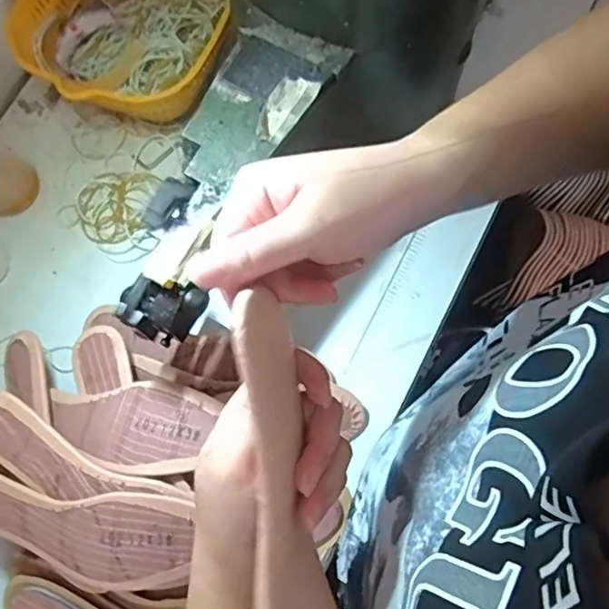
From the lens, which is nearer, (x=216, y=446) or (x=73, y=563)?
(x=216, y=446)

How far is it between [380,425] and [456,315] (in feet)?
1.89

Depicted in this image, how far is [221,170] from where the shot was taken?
16.49 inches

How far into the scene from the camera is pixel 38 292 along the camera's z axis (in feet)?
1.94

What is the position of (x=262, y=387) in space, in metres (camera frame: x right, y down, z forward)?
(-0.019, 0.040, 0.269)

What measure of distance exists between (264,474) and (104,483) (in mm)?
226

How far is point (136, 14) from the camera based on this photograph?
61.1 centimetres

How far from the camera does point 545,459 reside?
244mm

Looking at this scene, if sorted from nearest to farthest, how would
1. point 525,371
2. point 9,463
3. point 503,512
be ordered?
point 503,512
point 525,371
point 9,463

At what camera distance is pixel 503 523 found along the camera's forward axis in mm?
250

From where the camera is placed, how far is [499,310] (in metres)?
1.03

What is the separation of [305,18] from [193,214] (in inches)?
6.48

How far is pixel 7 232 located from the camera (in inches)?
23.99

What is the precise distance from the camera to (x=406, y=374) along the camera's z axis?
60.1 centimetres

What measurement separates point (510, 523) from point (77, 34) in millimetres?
599

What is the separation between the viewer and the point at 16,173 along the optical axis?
1.943 feet

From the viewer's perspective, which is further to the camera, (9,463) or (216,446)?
(9,463)

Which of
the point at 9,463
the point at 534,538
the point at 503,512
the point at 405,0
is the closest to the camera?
the point at 534,538

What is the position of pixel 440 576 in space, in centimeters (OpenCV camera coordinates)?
(6.1, 12.2, 25.0)

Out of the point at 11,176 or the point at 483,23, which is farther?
the point at 483,23

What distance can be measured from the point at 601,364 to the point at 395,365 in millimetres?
357

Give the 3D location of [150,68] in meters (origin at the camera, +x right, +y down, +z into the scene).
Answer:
(-0.151, -0.231, 0.589)

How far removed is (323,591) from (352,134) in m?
0.49
